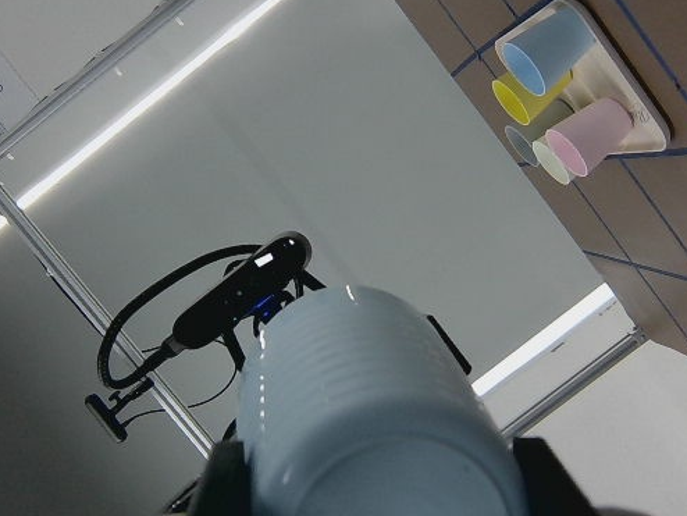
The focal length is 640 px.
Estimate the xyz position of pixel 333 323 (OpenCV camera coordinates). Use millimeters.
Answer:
(-3, 17, 167)

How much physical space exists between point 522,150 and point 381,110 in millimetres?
1434

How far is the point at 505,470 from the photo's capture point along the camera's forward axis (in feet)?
0.42

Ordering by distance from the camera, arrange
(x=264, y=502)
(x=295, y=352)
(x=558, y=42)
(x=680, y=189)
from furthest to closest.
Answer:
(x=680, y=189) > (x=558, y=42) > (x=295, y=352) > (x=264, y=502)

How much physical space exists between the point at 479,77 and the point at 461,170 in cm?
128.2

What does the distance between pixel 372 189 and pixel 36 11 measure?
1448 mm

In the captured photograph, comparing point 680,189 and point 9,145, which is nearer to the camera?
point 680,189

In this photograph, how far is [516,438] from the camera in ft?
0.51

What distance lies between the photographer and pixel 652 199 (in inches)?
36.47

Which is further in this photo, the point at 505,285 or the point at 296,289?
the point at 505,285

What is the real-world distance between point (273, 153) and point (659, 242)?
5.552ft

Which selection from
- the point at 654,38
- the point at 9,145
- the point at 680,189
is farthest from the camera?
the point at 9,145

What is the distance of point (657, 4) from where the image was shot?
604 mm

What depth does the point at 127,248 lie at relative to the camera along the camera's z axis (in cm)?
249.6

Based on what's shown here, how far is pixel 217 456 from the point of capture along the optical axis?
14.6 centimetres

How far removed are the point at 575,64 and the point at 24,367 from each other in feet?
7.79

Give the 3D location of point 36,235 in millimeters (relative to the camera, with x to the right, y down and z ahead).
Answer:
(-640, -46, 1333)

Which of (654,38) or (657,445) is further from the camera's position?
(657,445)

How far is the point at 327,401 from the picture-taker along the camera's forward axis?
133 millimetres

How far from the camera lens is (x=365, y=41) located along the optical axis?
7.972 feet

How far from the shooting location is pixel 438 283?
2523 mm

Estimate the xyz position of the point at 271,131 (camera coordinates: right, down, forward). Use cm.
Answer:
(-27.7, -48.9, 246.3)

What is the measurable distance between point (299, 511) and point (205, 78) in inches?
97.79
